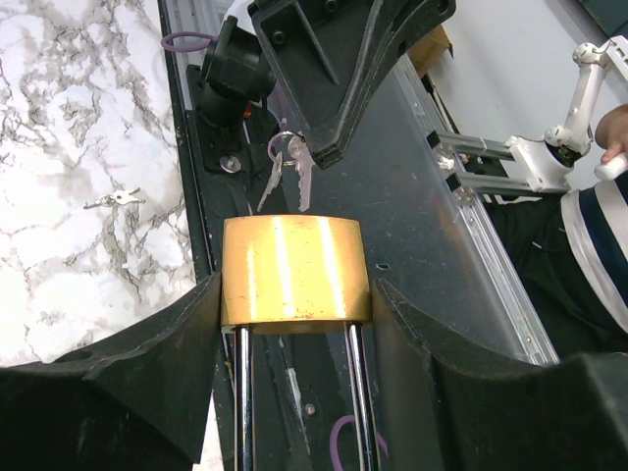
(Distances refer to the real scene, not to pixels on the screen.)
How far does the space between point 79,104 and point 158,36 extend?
197 mm

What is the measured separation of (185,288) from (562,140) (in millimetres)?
878

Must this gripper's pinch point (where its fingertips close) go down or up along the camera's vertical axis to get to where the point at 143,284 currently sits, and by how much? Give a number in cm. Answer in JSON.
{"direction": "down", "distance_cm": 2.9}

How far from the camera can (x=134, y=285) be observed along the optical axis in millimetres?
408

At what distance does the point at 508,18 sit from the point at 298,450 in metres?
2.55

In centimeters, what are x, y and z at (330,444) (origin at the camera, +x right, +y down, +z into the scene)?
(1.5, 22.3, 41.8)

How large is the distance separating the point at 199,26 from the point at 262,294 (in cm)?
66.9

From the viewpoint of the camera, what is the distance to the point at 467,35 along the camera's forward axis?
239.5cm

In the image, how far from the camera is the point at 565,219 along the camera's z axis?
31.35 inches

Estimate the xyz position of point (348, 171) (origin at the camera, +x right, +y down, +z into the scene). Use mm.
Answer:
(55, -118, 659)

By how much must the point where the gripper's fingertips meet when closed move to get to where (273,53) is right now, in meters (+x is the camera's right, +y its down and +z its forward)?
(-0.015, -0.111, 0.040)

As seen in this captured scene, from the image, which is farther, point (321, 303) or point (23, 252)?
point (23, 252)

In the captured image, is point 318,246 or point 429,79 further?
point 429,79

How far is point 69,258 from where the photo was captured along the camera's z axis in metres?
0.39

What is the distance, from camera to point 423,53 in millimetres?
2379

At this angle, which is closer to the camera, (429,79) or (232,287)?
(232,287)

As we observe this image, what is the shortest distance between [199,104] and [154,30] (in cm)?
17.3

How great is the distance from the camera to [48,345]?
0.35 m

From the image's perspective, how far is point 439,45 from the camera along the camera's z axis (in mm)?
2336

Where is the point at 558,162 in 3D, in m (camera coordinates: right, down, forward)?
(0.563, -0.181, 0.886)

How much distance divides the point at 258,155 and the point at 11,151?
0.29 meters

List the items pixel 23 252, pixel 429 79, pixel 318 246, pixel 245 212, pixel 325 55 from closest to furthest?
pixel 318 246 → pixel 325 55 → pixel 23 252 → pixel 245 212 → pixel 429 79

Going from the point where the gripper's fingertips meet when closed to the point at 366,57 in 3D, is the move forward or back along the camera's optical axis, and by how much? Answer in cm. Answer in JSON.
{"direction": "forward", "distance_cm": 2.3}

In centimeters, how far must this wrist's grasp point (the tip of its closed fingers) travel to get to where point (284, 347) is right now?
32.3

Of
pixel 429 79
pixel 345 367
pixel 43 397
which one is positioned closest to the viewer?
pixel 43 397

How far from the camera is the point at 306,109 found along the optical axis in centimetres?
17.6

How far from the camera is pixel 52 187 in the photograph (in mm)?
414
